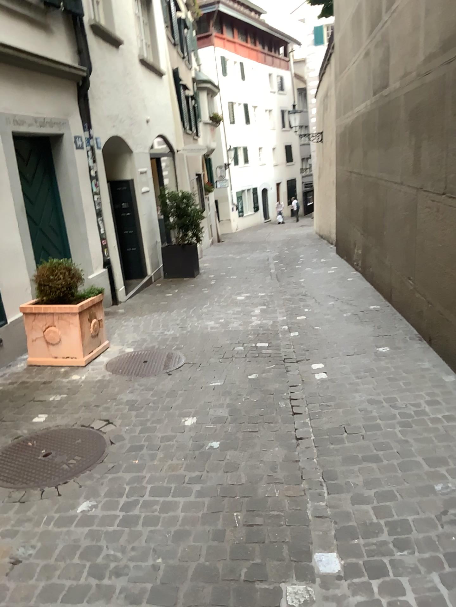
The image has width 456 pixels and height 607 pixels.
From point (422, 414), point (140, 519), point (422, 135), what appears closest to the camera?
point (140, 519)

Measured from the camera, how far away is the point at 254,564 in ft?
6.56

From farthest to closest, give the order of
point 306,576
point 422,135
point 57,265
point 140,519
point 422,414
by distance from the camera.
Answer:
point 57,265
point 422,135
point 422,414
point 140,519
point 306,576

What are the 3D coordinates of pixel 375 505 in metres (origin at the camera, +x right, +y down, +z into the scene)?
(0.66, 0.92, 2.29)

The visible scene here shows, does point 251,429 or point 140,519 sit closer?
point 140,519

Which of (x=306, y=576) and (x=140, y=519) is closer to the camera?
(x=306, y=576)

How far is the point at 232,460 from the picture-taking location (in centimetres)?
277

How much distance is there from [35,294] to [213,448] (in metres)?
2.53

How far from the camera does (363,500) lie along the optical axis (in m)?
2.34

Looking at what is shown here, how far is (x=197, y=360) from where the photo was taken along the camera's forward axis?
444cm

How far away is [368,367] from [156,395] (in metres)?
1.63

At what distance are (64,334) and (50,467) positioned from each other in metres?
1.83

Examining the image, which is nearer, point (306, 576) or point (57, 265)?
point (306, 576)

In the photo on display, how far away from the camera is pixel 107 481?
2650mm

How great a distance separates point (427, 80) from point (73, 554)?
3895 mm

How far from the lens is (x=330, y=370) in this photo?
3951 mm

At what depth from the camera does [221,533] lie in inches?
86.3

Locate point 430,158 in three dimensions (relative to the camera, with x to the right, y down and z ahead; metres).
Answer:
(1.56, -1.11, 3.92)

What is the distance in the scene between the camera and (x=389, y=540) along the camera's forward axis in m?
2.07

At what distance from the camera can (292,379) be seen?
3.85 metres

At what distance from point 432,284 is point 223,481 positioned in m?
2.47

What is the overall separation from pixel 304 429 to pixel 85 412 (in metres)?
1.52

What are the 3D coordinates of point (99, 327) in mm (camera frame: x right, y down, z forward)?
(-1263, 250, 4941)
